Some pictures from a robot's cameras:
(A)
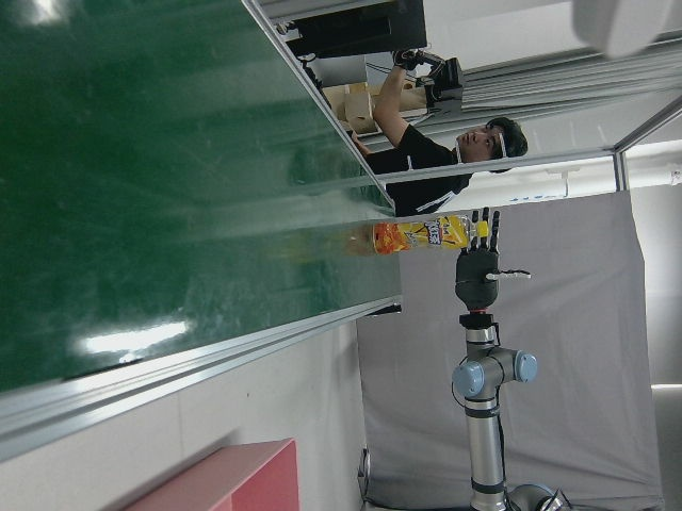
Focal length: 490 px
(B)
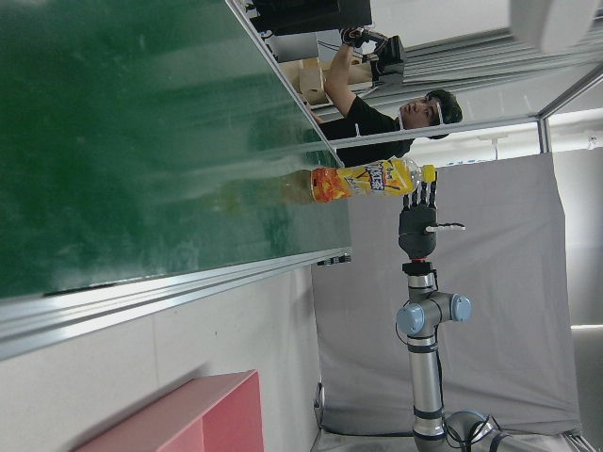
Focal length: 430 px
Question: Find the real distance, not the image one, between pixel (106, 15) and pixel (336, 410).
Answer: about 169.5 cm

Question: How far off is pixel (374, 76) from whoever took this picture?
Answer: about 214.6 cm

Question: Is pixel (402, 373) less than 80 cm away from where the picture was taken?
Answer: nope

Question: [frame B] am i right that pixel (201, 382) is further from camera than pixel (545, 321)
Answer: nope

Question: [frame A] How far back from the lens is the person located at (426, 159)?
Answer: about 189.1 cm

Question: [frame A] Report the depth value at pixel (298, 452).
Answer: about 102.6 cm

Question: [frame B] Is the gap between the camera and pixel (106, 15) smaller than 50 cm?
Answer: yep

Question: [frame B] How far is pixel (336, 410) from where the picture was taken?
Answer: about 168.3 cm

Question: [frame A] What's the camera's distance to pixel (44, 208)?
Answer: about 16.5 cm

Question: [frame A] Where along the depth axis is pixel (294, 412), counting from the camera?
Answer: about 102.1 cm

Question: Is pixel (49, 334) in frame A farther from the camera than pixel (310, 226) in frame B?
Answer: nope

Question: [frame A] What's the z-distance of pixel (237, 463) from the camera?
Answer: about 61.0 cm

